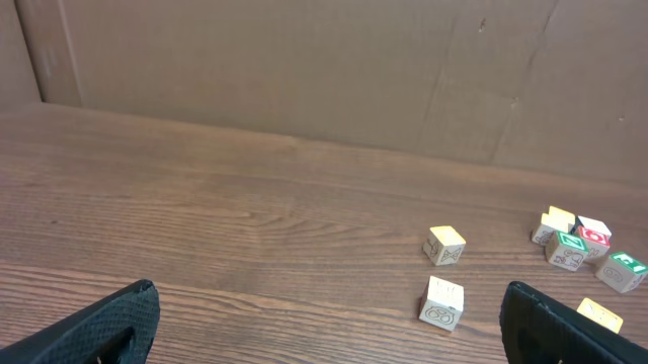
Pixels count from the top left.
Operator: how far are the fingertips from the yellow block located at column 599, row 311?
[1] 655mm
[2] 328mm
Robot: [2] 328mm
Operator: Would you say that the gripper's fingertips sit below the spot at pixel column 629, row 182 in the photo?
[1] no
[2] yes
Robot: [2] yes
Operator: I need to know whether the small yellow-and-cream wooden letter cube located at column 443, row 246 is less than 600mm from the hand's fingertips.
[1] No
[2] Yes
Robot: [2] Yes
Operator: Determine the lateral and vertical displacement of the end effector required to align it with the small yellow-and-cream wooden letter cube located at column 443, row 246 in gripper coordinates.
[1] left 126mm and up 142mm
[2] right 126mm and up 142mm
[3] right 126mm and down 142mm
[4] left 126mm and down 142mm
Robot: [3] right 126mm and down 142mm
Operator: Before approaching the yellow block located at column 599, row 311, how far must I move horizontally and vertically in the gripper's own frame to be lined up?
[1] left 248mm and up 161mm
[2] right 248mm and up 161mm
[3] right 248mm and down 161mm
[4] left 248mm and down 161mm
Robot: [3] right 248mm and down 161mm
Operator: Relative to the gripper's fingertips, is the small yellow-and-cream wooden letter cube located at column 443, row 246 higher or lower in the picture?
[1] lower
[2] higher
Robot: [2] higher
